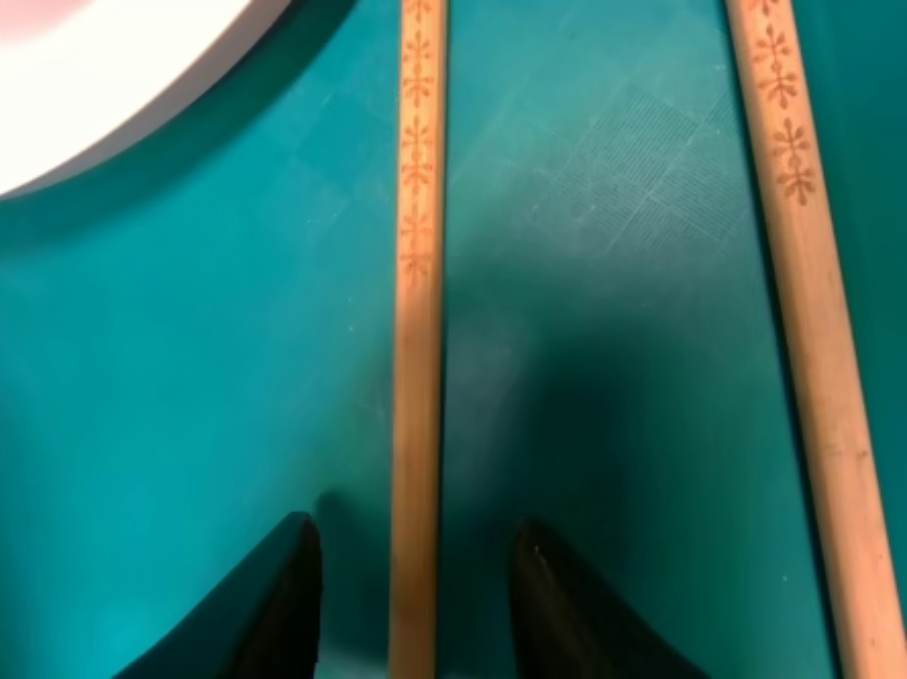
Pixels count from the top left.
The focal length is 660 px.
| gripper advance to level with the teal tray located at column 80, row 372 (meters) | 0.030 |
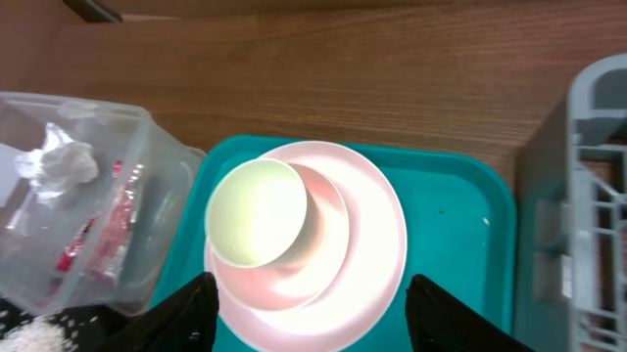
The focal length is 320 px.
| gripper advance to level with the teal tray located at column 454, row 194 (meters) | 0.163 |
